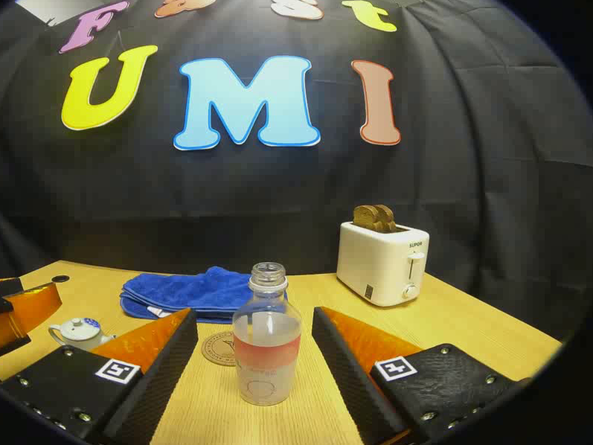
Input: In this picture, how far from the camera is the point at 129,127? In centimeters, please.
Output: approximately 43.7 centimeters
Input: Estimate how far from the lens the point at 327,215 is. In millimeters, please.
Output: approximately 573 millimeters
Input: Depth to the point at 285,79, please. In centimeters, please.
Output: approximately 49.4 centimeters
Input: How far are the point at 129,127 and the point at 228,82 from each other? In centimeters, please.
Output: approximately 27.8 centimeters
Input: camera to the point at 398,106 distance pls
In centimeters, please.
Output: approximately 56.7 centimeters
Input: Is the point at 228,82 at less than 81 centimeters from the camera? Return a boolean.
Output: true
